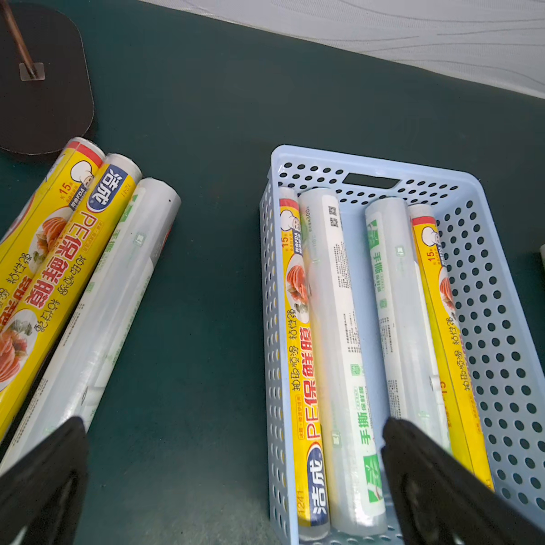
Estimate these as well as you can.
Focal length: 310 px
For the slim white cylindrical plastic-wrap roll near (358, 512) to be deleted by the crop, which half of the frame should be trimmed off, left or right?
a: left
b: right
b
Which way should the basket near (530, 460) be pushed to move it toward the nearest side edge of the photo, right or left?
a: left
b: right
b
